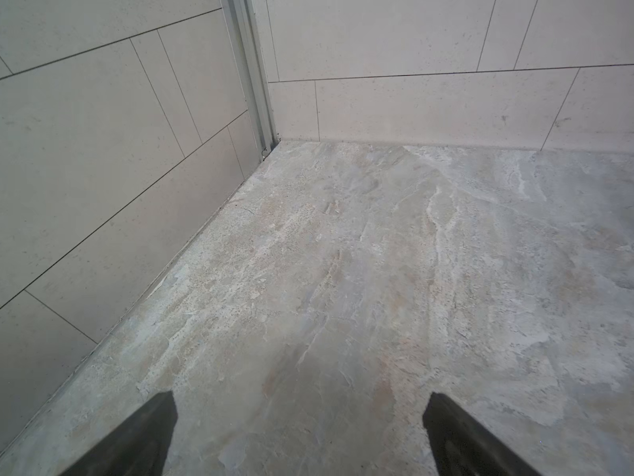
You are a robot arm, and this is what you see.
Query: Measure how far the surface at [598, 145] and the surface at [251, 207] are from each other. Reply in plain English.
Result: I'd say 41.0 centimetres.
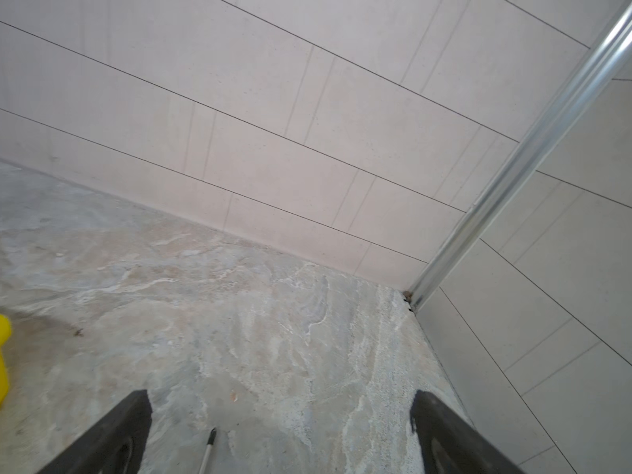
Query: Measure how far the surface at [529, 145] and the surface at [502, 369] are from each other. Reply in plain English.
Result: I'd say 34.8 centimetres.
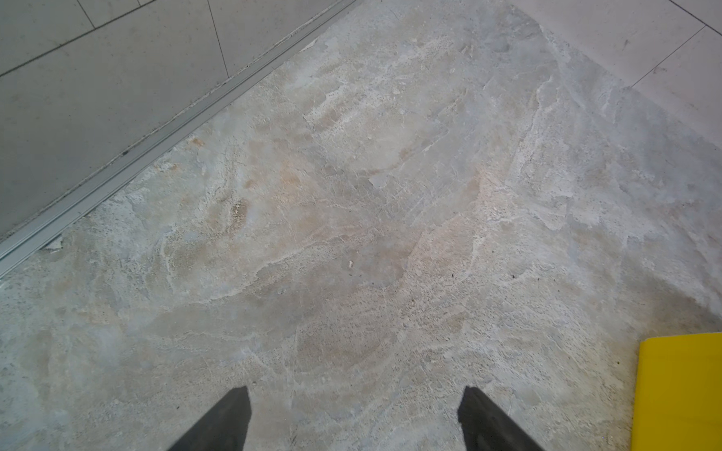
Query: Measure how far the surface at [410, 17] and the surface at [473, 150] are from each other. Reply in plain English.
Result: I'd say 18.4 centimetres.
